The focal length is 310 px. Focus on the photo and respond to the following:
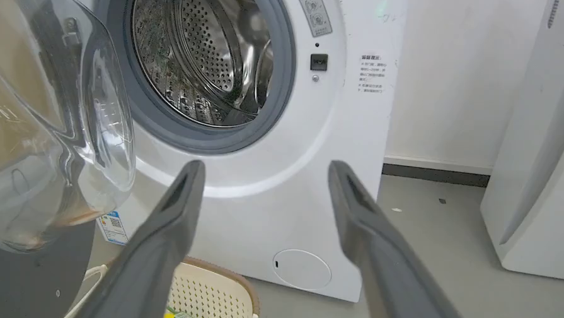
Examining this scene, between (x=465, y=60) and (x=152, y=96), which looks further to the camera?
(x=465, y=60)

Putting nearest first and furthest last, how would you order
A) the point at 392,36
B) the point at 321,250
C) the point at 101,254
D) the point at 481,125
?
the point at 392,36
the point at 321,250
the point at 101,254
the point at 481,125

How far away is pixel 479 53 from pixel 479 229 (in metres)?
0.441

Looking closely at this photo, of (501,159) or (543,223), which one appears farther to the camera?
(501,159)

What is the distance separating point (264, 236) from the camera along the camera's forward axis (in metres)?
0.572

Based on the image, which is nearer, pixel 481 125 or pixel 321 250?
pixel 321 250

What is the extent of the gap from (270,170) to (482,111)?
66.1 centimetres

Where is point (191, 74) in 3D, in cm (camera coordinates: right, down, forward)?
(-25.4, -23.7, 84.9)

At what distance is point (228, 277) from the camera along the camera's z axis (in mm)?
513

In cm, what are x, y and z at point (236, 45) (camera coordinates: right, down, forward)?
(-12.0, -29.8, 80.2)

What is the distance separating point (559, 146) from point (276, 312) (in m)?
0.594

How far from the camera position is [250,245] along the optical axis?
0.595 meters

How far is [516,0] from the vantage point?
2.363 feet

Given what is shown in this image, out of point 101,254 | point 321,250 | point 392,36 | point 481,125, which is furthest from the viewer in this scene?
point 481,125

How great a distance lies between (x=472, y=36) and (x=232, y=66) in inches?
23.96

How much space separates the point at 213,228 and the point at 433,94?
0.680m

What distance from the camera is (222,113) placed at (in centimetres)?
85.4

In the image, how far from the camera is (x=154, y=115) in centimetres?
54.7

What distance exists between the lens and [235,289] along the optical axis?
510 millimetres

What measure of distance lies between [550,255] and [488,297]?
0.147 meters

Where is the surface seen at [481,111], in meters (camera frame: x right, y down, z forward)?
(0.528, -0.127, 0.849)

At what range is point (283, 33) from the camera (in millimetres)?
400

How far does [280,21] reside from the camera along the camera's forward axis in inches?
15.48
